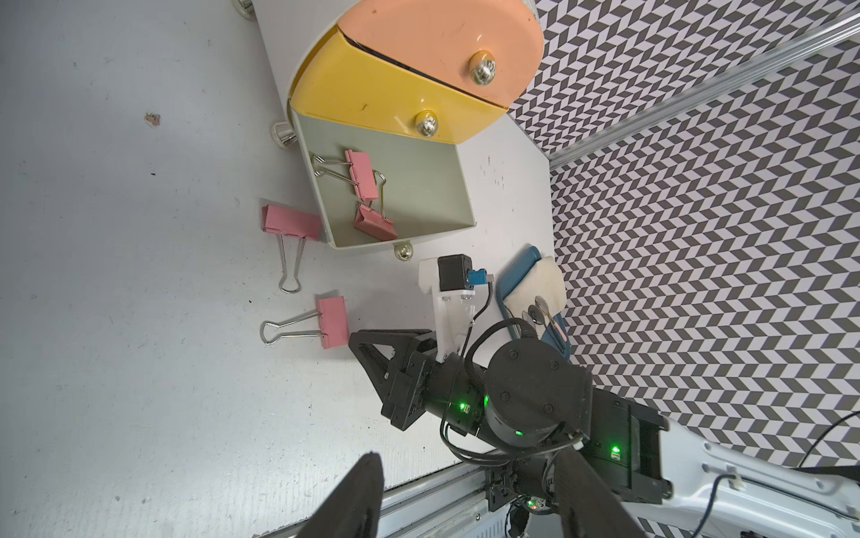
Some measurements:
> Suppose the pink clip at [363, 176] was the goal and the gripper had been traveling to the left as the camera sees it. Has it overshot or stopped short?
Stopped short.
> Would pushing the pink clip toward the gripper mean moving it leftward in the camera's view?
No.
